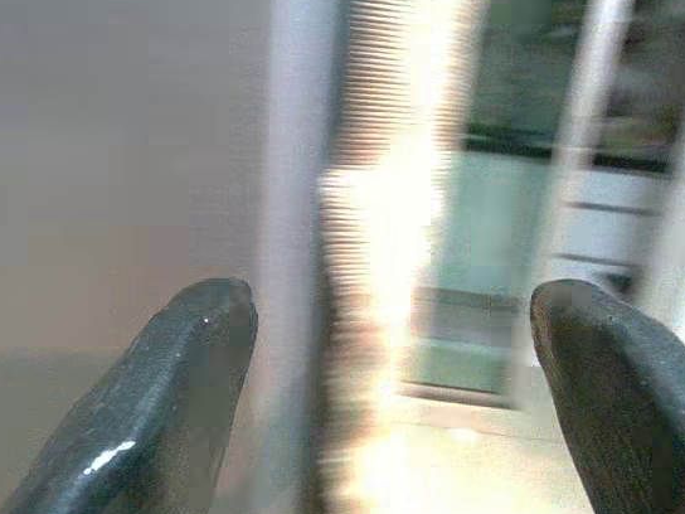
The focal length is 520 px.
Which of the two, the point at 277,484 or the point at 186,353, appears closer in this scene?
the point at 186,353

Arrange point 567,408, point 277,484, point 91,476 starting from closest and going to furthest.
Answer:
point 91,476, point 567,408, point 277,484

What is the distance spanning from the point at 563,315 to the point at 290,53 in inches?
3.74

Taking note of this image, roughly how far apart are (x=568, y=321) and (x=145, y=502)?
0.220ft

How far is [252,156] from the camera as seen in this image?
145 millimetres

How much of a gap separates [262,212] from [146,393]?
93 mm

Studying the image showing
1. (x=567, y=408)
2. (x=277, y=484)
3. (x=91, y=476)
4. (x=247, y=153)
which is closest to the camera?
(x=91, y=476)

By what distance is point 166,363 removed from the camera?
6.7 cm

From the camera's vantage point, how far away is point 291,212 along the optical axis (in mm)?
150

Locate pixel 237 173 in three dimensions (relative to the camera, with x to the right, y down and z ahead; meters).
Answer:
(-0.030, -0.024, 0.147)

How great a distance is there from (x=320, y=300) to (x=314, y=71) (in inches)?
2.64

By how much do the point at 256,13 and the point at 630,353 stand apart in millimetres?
114

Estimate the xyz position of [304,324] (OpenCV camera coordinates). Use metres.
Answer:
(-0.012, 0.021, 0.162)

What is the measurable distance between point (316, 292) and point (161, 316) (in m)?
0.083

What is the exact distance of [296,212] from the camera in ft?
0.491

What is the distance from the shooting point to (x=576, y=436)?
81 millimetres

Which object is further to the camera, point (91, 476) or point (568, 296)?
point (568, 296)

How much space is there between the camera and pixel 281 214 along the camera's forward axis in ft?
0.493

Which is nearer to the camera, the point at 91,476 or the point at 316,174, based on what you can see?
the point at 91,476

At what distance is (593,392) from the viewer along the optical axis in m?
0.076

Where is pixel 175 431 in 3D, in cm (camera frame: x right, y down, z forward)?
(-2.1, 2.2, 6.4)

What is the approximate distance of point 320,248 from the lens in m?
0.154

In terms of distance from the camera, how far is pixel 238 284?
0.317 feet
